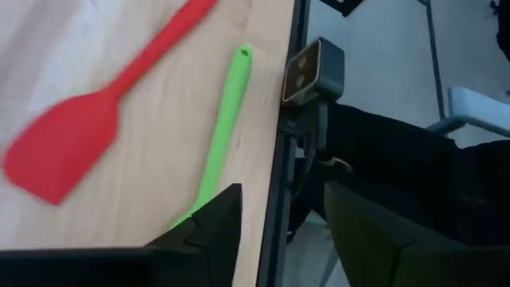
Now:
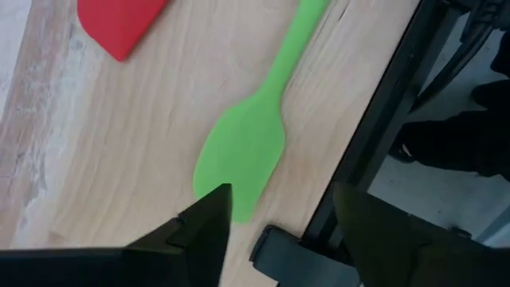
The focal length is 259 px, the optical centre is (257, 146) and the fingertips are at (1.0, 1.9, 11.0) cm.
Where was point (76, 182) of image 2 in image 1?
out of view
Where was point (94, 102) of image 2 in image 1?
out of view
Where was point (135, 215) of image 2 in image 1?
out of view
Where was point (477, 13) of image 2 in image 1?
[306, 143]
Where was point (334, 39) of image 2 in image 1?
[237, 161]
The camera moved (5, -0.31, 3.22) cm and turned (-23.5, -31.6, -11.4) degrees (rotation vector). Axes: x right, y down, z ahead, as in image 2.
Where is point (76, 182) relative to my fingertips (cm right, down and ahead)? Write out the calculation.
In image 1: out of view, so can't triangulate
Depth by eye ≈ 14.3 cm
Right of the camera = (x - centre x) × depth / focal length = (76 - 257) × 14.3 / 259 = -10.0 cm
Down from the camera = (y - centre y) × depth / focal length = (182 - 146) × 14.3 / 259 = 2.0 cm
Offset = (right, down, depth) - fingertips = (-10.0, 2.0, 14.3) - (1.0, 1.9, 11.0) = (-11.0, 0.1, 3.3) cm
Is that point where the fingertips would close? no
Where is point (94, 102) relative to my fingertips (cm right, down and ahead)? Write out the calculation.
In image 1: out of view, so can't triangulate
Depth by eye ≈ 13.6 cm
Right of the camera = (x - centre x) × depth / focal length = (94 - 257) × 13.6 / 259 = -8.6 cm
Down from the camera = (y - centre y) × depth / focal length = (102 - 146) × 13.6 / 259 = -2.3 cm
Offset = (right, down, depth) - fingertips = (-8.6, -2.3, 13.6) - (1.0, 1.9, 11.0) = (-9.6, -4.2, 2.6) cm
Is that point where the fingertips would close? no
